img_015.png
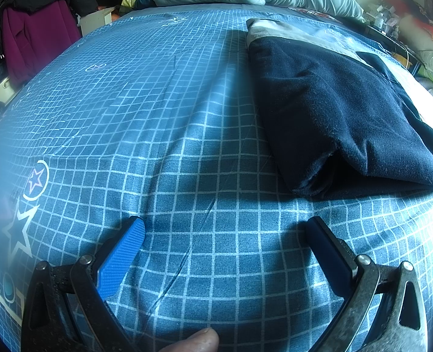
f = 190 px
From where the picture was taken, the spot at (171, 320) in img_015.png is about 7.3 centimetres away.
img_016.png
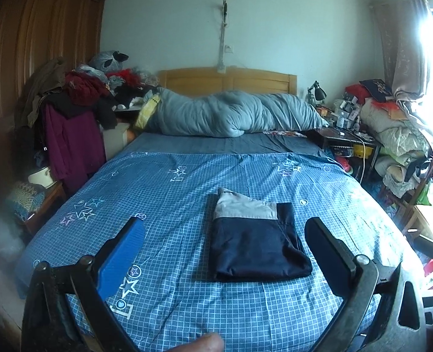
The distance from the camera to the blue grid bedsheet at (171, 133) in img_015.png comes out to 12.6 centimetres.
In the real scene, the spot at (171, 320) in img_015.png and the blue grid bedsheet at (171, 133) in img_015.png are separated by 11.6 centimetres, point to point.
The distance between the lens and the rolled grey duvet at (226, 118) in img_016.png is 128.9 centimetres.
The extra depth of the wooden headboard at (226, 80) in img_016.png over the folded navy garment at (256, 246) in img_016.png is 120.7 centimetres.
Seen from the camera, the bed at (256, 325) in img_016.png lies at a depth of 30.1 centimetres.
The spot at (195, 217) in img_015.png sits 10.2 centimetres from the camera.
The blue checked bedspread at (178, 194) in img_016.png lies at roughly 73.5 centimetres from the camera.
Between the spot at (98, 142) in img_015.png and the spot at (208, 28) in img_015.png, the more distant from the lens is the spot at (208, 28) in img_015.png.
